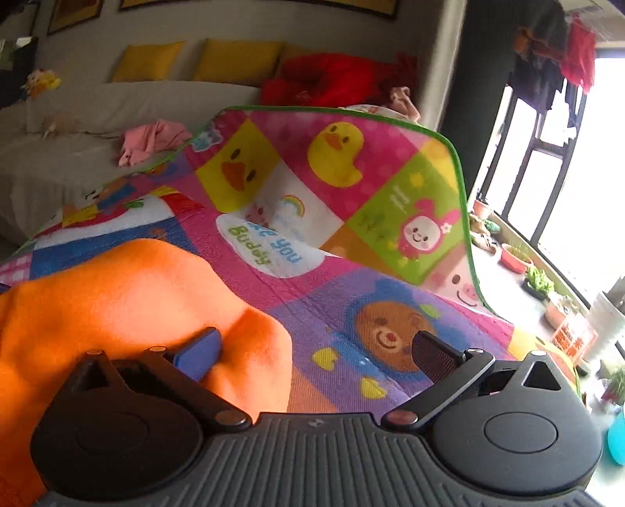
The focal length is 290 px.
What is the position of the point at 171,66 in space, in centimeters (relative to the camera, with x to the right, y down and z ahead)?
(-74.0, -101.7, 109.6)

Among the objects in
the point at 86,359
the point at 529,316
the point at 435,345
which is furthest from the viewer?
the point at 529,316

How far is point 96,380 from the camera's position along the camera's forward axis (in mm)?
69

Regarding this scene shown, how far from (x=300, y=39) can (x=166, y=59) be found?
2.228ft

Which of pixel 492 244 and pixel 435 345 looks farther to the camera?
pixel 492 244

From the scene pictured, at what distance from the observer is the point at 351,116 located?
49.6 cm

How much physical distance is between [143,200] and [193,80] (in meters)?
1.08

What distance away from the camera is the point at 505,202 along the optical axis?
9.052 feet

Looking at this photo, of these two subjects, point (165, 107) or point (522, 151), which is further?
point (522, 151)

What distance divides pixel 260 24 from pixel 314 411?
1522mm

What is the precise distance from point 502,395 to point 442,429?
2.2 cm

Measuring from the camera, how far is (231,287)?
27.2cm

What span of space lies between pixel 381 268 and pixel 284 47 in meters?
1.13

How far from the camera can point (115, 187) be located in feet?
1.88

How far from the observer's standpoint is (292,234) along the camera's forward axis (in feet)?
1.87

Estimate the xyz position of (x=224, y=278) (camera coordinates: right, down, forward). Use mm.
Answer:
(-91, 14, 279)

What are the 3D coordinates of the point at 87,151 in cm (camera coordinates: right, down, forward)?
(-81.6, -40.2, 74.0)

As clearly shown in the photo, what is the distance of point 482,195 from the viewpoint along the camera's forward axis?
321.2cm

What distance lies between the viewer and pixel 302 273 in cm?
31.1

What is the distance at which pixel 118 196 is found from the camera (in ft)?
1.70

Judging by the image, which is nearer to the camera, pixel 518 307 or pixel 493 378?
pixel 493 378

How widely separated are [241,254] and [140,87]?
4.406 ft

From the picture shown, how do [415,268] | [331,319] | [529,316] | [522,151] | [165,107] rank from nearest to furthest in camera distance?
[331,319]
[415,268]
[165,107]
[529,316]
[522,151]
